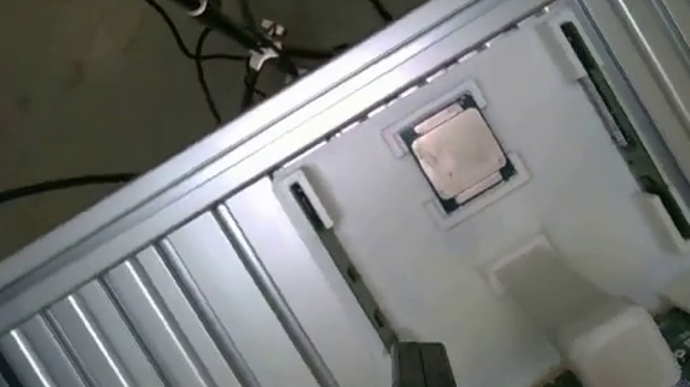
Input: Tell me if the processor chip near (461,158) would slide into a 3 centimeters opening without touching the sides. Return a boolean.
Output: False
Input: What depth would a depth sensor at the camera report for the processor chip near (461,158), in cm? Digits only.
Output: 30.2
